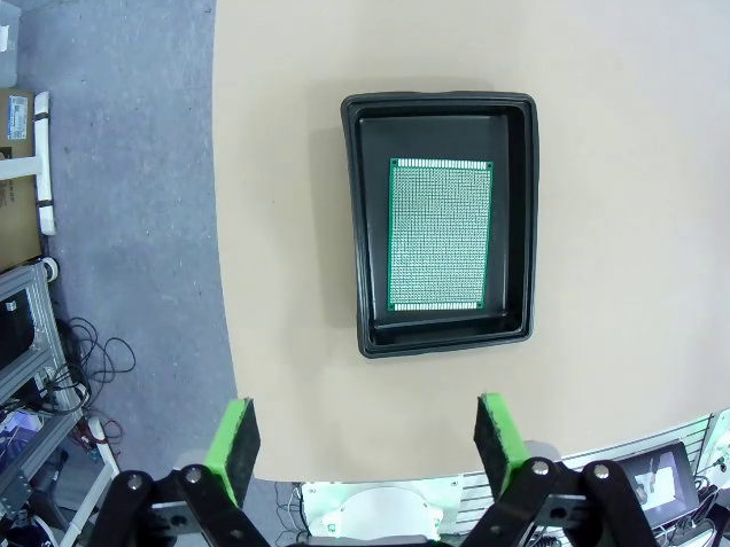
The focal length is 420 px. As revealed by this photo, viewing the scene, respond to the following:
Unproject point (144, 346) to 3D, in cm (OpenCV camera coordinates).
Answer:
(-75.1, 24.8, 125.8)

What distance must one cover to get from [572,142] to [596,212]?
6.5 cm

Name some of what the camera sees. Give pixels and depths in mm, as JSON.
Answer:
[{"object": "BCB", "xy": [441, 233], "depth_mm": 315}, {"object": "tabletop", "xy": [642, 376], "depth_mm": 373}]

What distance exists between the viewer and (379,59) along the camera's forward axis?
0.906ft

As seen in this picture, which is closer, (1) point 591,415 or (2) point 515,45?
(2) point 515,45

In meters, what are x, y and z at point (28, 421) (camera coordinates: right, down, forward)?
(-1.277, 0.555, 1.119)

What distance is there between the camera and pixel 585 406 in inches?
14.84

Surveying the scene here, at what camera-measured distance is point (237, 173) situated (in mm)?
294

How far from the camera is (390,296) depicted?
327 mm

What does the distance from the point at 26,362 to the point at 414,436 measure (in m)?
1.22

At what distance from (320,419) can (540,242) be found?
0.25m

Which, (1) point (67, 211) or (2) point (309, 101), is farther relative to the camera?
(1) point (67, 211)

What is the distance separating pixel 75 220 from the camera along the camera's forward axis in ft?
3.67

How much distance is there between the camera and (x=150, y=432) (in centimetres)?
136.1

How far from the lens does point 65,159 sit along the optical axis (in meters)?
1.06

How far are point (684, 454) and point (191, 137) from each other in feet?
4.72

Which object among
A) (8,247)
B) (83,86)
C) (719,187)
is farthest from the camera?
(83,86)

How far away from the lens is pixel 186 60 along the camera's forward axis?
1.01 meters
